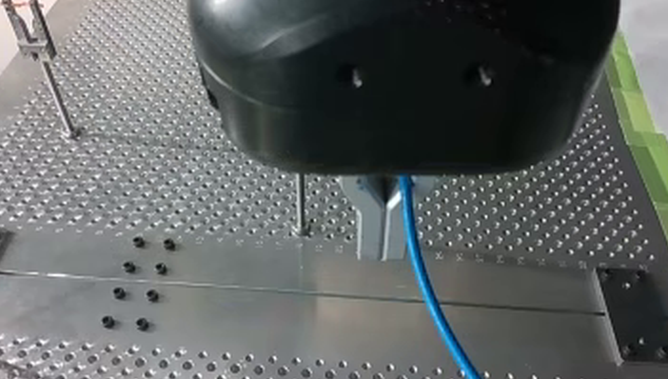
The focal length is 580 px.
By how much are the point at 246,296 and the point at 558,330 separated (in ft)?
0.936

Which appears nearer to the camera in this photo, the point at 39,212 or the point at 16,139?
the point at 39,212

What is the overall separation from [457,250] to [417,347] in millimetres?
120

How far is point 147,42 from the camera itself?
81.4 centimetres

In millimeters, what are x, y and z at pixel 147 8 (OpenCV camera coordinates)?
(-278, -270, 878)

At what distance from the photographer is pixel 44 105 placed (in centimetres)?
71.5

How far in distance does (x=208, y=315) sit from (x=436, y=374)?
8.19 inches

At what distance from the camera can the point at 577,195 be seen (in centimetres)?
63.6

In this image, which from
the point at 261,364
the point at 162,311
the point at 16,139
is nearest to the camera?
the point at 261,364

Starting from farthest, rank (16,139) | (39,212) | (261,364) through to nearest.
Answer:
(16,139), (39,212), (261,364)

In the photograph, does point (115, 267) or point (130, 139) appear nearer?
point (115, 267)

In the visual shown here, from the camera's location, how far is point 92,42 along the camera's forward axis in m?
0.810

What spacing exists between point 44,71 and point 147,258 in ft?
0.754

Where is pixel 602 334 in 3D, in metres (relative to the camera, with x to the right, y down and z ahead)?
(0.241, 0.130, 0.518)

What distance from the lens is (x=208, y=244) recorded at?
575mm

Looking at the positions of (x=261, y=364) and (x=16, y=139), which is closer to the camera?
(x=261, y=364)

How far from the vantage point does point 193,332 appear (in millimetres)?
508

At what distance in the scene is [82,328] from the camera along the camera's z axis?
0.507 meters

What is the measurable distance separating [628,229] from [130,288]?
1.649 feet

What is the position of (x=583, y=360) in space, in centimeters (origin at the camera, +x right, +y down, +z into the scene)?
(21.6, 14.8, 49.8)

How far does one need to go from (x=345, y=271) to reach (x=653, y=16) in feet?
2.293

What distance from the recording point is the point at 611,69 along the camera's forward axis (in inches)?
31.59

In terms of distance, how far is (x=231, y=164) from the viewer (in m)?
0.654
